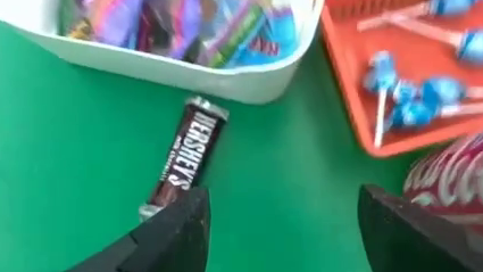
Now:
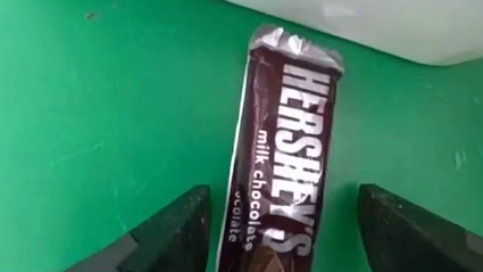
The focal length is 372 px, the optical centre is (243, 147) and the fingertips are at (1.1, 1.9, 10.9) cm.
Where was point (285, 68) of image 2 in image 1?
[196, 113]
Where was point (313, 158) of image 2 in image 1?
[200, 153]
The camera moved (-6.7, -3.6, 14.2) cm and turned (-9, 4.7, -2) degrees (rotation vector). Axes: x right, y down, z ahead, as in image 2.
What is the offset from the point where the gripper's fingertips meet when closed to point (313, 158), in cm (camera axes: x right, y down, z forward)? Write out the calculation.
Match in image 1: (200, 153)
Lens distortion: small
Without the rotation = (200, 153) rotated by (9, -4.7, 2) degrees = (169, 92)
Shift in x = 169 − 313 = -144 px
Pixels from centre = 169 − 243 = -74 px
Depth = (focal length × move right − pixels from centre × move ahead) ÷ shift = (372 × (-6.7) − (-74) × 14.2) ÷ (-144) = (-2492.4 − (-1050.8)) ÷ (-144) = -1441.6 ÷ (-144) = 10.0 cm
Right of the camera = (x − centre x) × depth ÷ focal length = (313 − 243) × 10.0 ÷ 372 = 1.9 cm
Down from the camera = (y − centre y) × depth ÷ focal length = (158 − 147) × 10.0 ÷ 372 = 0.3 cm
From the fingertips = (right, down, depth) − fingertips = (1.9, 0.3, 10.0) − (1.1, 1.9, 10.9) = (0.8, -1.6, -0.9) cm
Is that point where the fingertips would close? maybe
